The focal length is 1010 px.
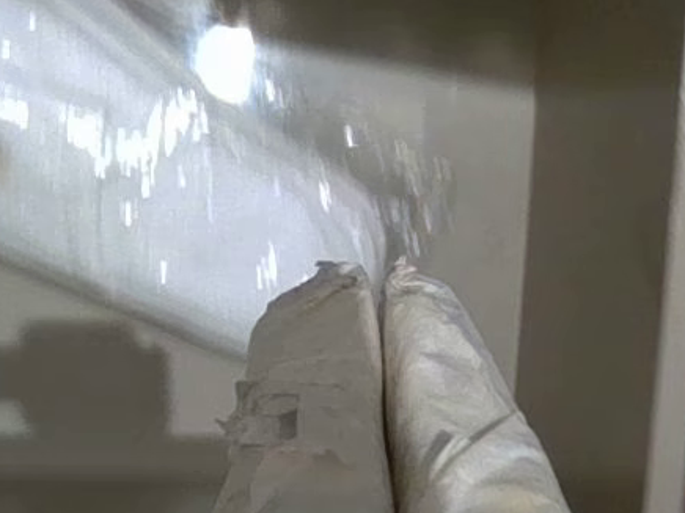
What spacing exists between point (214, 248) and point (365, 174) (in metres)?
0.092

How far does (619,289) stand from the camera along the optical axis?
41.7cm

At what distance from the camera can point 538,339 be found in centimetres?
49.3

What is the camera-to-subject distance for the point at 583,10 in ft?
1.510

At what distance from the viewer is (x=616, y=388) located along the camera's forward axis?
1.359 ft

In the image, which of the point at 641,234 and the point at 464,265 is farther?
the point at 464,265

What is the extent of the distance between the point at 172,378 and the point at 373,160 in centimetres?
14.2

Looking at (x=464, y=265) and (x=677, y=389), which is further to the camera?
(x=464, y=265)

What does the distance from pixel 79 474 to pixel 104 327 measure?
7.2 centimetres

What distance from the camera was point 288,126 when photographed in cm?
48.6

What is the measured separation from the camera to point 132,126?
43.2 centimetres

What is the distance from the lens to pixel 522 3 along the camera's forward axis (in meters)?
0.504

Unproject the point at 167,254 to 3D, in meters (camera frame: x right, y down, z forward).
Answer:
(-0.075, 0.000, 0.438)

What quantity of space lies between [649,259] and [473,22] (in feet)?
0.540

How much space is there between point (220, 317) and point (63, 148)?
0.321 feet

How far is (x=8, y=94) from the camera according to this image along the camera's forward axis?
42.2 centimetres

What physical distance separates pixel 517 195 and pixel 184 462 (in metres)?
0.210

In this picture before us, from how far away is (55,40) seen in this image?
42.5 centimetres

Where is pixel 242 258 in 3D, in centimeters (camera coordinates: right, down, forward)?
(-4.2, 0.2, 44.0)

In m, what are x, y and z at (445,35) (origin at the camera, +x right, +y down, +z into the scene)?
(0.050, -0.104, 0.499)
